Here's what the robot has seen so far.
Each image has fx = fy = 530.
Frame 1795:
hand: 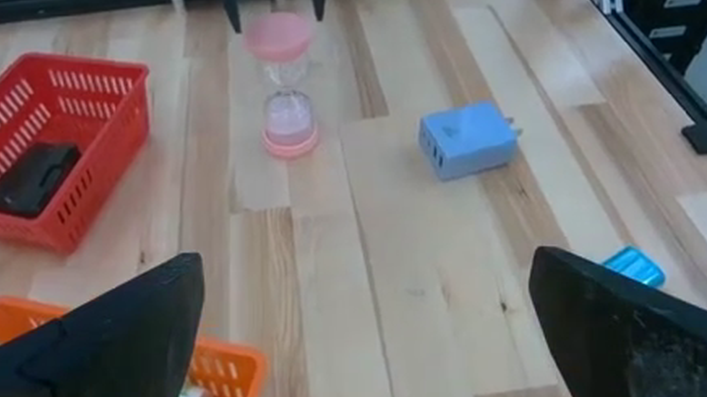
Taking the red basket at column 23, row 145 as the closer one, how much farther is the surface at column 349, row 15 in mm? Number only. 123
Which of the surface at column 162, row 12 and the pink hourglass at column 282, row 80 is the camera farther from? surface at column 162, row 12
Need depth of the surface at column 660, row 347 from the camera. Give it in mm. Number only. 75
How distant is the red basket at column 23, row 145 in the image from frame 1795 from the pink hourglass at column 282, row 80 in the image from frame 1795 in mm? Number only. 223
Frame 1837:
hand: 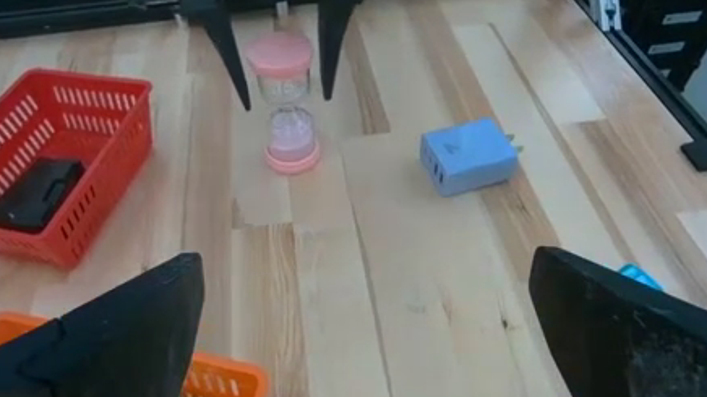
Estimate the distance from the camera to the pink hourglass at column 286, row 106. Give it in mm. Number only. 369
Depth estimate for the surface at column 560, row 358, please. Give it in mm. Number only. 100
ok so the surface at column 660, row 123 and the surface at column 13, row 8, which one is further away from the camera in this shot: surface at column 13, row 8
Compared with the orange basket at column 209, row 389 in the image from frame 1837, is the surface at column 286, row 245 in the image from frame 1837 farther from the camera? Yes
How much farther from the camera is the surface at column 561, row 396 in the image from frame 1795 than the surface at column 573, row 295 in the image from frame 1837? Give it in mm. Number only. 196
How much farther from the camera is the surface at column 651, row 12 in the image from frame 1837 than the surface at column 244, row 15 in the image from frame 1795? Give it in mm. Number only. 109
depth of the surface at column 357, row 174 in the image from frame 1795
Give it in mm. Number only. 392
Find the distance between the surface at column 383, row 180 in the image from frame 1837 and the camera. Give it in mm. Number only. 401
